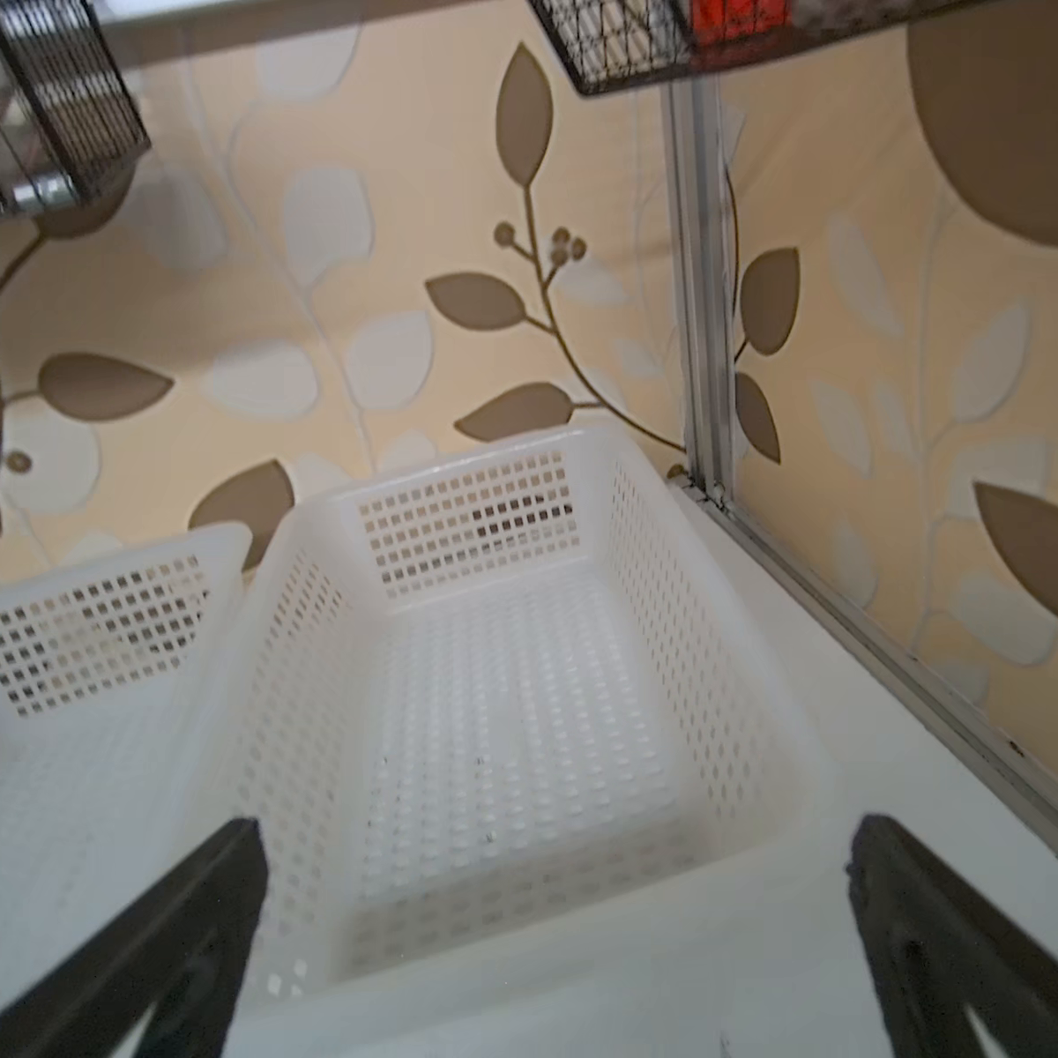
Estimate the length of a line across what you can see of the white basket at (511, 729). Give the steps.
Actual size ≈ 24.9 cm
Edges: (194, 817), (751, 632)
Size in pixels = sqrt((751 - 194)^2 + (817 - 632)^2) = 587 px
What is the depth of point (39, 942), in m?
0.32
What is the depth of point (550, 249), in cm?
49.1
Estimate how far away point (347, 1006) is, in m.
0.17
